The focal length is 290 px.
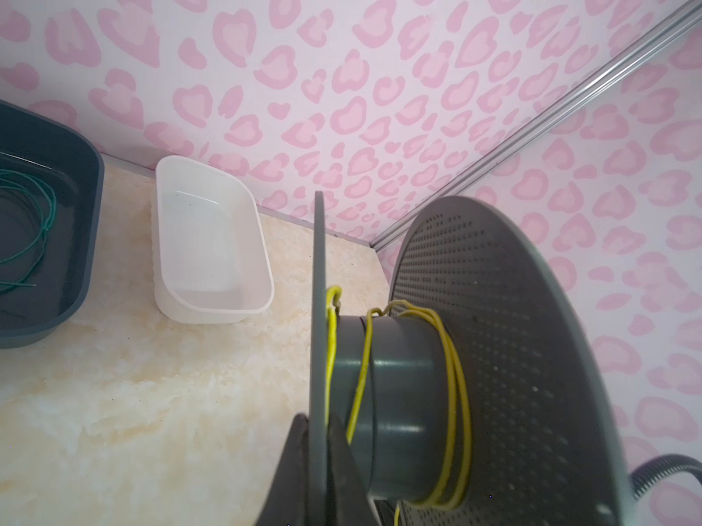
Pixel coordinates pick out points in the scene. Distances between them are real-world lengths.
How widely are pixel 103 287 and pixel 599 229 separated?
88.1cm

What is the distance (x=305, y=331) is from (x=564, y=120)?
72.3cm

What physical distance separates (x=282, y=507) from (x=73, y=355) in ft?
1.142

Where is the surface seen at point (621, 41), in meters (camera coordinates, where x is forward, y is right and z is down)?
(0.640, 0.513, -0.399)

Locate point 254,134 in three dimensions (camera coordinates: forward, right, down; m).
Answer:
(0.497, -0.171, -0.210)

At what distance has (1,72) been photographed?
0.298 m

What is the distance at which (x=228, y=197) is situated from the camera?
1.660ft

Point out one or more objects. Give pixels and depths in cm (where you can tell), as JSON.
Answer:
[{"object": "grey spool", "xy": [496, 341], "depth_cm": 10.5}, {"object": "blue tub", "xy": [86, 218], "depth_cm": 30.1}, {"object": "white tub", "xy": [218, 314], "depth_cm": 35.2}, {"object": "green cord", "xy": [52, 207]}]

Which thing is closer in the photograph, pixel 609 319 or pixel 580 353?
pixel 580 353

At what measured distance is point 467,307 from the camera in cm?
12.3

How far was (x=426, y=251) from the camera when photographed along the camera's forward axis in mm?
158

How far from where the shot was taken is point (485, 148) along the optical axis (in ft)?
2.536

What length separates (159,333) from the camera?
13.53 inches

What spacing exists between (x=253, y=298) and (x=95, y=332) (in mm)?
205

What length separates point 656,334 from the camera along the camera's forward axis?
61.3 centimetres

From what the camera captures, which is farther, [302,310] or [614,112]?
[614,112]

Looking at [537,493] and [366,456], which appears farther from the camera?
[366,456]

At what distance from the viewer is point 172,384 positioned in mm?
330
